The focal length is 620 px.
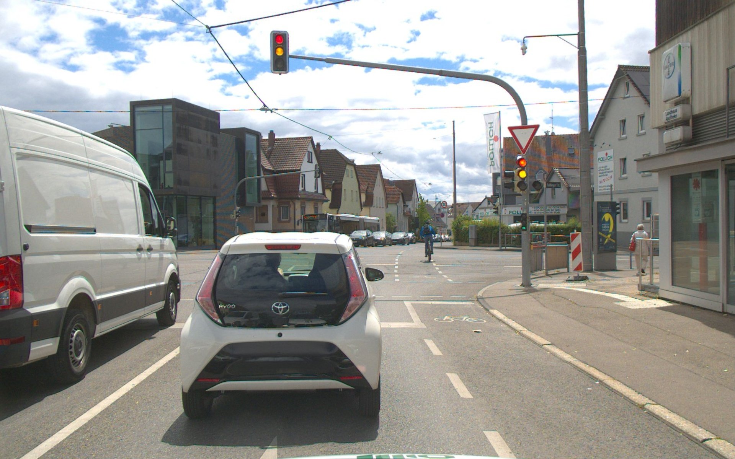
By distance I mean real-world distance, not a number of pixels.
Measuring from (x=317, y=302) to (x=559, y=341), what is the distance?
480 centimetres

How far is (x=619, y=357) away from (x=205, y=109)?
137ft

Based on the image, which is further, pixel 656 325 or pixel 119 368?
pixel 656 325

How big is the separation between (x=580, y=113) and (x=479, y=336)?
16.5 meters

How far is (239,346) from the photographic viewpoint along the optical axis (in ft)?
15.4

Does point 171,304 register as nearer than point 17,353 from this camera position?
No

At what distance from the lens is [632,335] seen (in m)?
8.54

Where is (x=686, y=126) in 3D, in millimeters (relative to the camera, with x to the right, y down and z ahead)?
(5203, -1569, 10258)

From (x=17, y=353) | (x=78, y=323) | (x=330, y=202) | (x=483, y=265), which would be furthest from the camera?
(x=330, y=202)

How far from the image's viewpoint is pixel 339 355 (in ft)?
15.9

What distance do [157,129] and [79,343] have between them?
3828 centimetres

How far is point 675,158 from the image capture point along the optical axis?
1058 centimetres

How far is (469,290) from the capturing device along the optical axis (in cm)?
1588

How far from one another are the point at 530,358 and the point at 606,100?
1750 inches

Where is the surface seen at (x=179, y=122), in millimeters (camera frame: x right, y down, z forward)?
(-13116, -6645, 41870)

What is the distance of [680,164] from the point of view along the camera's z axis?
34.3ft

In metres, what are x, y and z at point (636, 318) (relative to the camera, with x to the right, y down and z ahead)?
(4.20, 1.41, 9.86)

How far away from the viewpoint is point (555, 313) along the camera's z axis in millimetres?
10785

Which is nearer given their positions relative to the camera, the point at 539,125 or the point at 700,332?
the point at 700,332

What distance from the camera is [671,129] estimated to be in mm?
11402

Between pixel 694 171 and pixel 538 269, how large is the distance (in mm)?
9764

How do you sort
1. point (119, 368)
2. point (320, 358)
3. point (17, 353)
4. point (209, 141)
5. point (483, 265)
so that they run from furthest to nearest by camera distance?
point (209, 141) → point (483, 265) → point (119, 368) → point (17, 353) → point (320, 358)

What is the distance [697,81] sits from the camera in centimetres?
1020
